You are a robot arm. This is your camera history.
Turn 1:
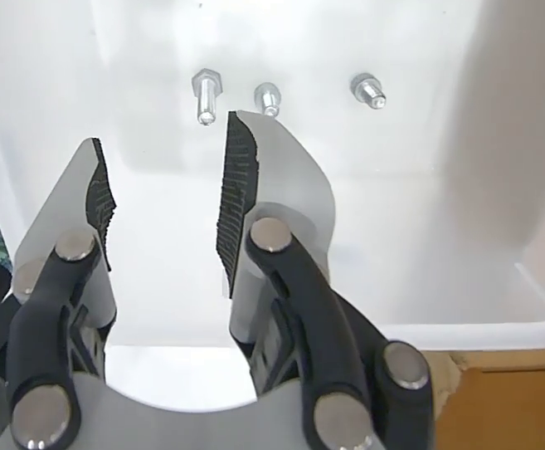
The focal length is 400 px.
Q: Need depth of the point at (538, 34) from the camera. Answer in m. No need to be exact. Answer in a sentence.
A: The estimated depth of the point at (538, 34) from the camera is 0.15 m.
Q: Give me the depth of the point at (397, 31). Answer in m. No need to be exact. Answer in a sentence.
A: From the lens, the point at (397, 31) is about 0.18 m away.
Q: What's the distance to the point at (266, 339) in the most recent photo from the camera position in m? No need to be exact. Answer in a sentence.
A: The z-distance from the camera to the point at (266, 339) in the most recent photo is 0.09 m.
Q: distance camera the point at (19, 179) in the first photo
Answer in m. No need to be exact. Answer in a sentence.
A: The depth of the point at (19, 179) in the first photo is 0.11 m.
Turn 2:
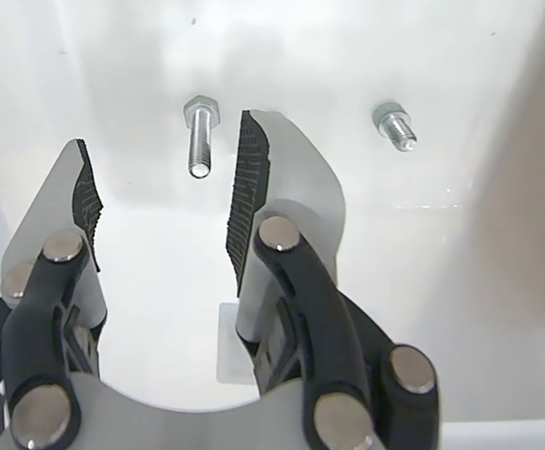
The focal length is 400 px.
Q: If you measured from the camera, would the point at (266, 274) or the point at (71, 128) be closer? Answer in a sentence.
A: Depth-wise, of the point at (266, 274) and the point at (71, 128), the nearer is the point at (266, 274).
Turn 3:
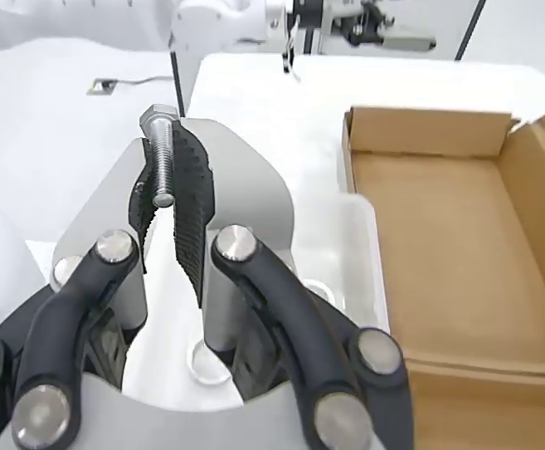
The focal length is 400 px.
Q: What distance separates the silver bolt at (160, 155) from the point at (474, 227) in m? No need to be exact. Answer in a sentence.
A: The straight-line distance between the silver bolt at (160, 155) and the point at (474, 227) is 0.50 m.
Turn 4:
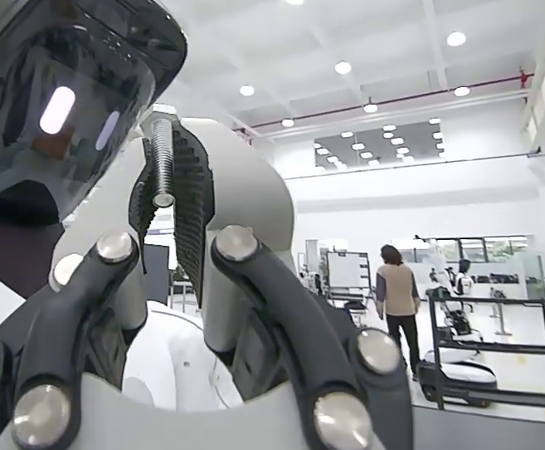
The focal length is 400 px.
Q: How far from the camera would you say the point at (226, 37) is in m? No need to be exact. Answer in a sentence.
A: From the viewpoint of this photo, the point at (226, 37) is 4.90 m away.
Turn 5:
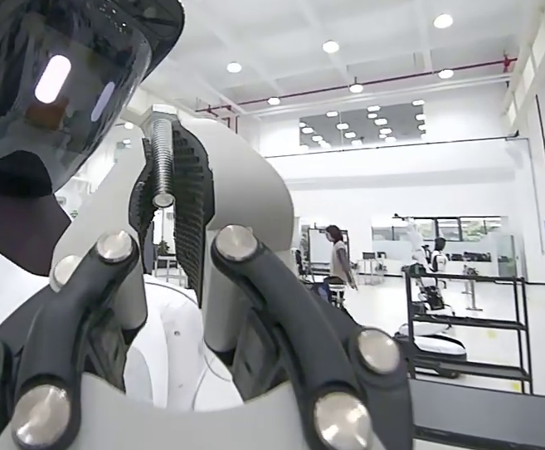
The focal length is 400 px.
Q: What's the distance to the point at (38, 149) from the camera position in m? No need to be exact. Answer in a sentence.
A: The z-distance from the camera to the point at (38, 149) is 0.28 m.
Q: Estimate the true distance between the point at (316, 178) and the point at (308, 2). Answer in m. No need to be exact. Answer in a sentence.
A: As the crow flies, the point at (316, 178) to the point at (308, 2) is 3.25 m.
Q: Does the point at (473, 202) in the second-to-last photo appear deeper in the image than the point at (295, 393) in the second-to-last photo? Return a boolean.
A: True
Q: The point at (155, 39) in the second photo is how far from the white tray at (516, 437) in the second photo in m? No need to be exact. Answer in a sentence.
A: Measured point to point, the white tray at (516, 437) in the second photo and the point at (155, 39) in the second photo are 0.18 m apart.
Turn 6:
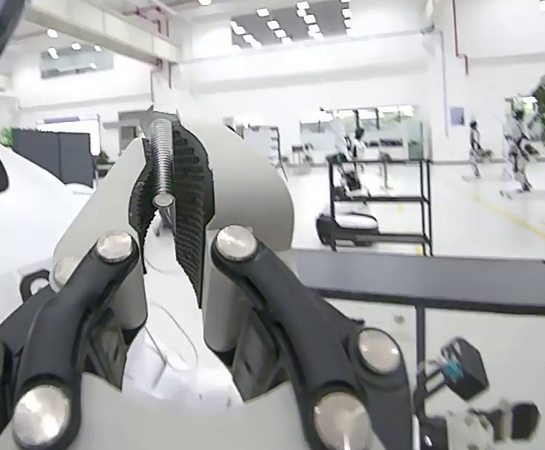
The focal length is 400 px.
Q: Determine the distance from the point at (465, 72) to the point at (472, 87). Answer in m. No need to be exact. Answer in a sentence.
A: The 3D distance between the point at (465, 72) and the point at (472, 87) comes to 0.26 m.
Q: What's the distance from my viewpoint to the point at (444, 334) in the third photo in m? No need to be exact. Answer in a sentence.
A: The point at (444, 334) in the third photo lies at roughly 0.46 m from the camera.
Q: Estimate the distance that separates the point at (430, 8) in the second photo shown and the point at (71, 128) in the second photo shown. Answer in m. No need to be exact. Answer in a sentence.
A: The distance from the point at (430, 8) in the second photo shown to the point at (71, 128) in the second photo shown is 0.15 m.
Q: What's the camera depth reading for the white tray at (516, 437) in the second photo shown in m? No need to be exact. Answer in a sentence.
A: The white tray at (516, 437) in the second photo shown has a depth from the camera of 0.14 m.
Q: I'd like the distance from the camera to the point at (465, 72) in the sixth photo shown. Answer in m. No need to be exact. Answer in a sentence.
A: In camera coordinates, the point at (465, 72) in the sixth photo shown has a depth of 6.59 m.
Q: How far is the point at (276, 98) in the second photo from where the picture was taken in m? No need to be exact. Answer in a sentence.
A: The photo places the point at (276, 98) in the second photo at a depth of 0.16 m.
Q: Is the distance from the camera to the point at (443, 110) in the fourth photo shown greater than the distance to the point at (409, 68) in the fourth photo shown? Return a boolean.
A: True
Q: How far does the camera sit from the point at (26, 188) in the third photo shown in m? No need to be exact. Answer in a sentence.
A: Seen from the camera, the point at (26, 188) in the third photo shown lies at a depth of 1.33 m.
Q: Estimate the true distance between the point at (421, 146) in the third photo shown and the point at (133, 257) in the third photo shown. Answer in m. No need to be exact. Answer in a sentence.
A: Between the point at (421, 146) in the third photo shown and the point at (133, 257) in the third photo shown, the distance is 0.56 m.
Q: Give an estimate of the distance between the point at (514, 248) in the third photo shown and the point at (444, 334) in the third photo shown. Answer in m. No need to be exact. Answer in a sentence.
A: As the crow flies, the point at (514, 248) in the third photo shown to the point at (444, 334) in the third photo shown is 0.15 m.
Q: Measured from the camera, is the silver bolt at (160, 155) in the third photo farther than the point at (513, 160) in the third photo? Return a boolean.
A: False
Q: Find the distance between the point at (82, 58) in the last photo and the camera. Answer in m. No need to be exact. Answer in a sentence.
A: The range from the camera to the point at (82, 58) in the last photo is 5.47 m.
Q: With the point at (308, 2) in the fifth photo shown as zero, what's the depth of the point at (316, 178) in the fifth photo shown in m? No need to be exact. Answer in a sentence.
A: The depth gap between the point at (308, 2) in the fifth photo shown and the farther point at (316, 178) in the fifth photo shown is 2.59 m.
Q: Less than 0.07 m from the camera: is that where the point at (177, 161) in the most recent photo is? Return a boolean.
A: False
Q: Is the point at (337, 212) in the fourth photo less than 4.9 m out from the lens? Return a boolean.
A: False
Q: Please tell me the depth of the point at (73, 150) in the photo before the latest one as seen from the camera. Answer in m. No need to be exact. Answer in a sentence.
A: Along the camera's viewing axis, the point at (73, 150) in the photo before the latest one is 0.30 m out.
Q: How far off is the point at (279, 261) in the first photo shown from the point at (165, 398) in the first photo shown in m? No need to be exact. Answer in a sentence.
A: The real-world distance between the point at (165, 398) in the first photo shown and the point at (279, 261) in the first photo shown is approximately 0.33 m.
